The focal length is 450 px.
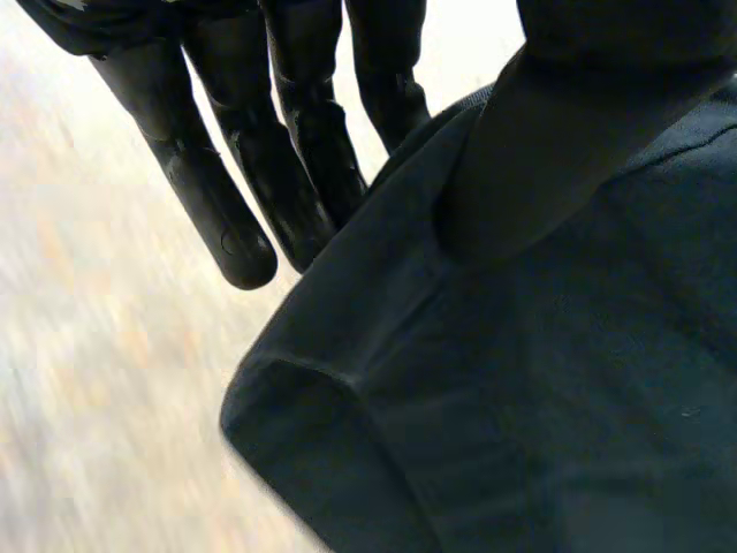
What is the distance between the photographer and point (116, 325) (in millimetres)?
605

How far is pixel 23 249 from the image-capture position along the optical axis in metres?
0.595

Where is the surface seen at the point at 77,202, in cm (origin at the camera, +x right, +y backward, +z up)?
(-40.2, -61.8, 10.8)

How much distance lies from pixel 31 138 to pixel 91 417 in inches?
15.31

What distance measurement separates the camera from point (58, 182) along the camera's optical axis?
61.6 cm

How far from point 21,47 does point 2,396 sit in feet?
1.568

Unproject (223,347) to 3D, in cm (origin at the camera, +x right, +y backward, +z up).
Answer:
(-20.3, -63.0, -9.4)

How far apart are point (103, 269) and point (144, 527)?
34.2 cm

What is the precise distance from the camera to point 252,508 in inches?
23.78

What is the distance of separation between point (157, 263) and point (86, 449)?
0.256 m

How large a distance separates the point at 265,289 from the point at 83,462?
1.041 ft

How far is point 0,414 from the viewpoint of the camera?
1.839 feet

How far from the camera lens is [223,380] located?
0.623m

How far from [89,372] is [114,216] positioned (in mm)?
214

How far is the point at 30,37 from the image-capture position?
0.633 metres

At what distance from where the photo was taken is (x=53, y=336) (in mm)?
587

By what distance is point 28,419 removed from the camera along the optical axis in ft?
1.856

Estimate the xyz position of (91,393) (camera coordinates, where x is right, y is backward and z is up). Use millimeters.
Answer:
(-363, -586, -148)
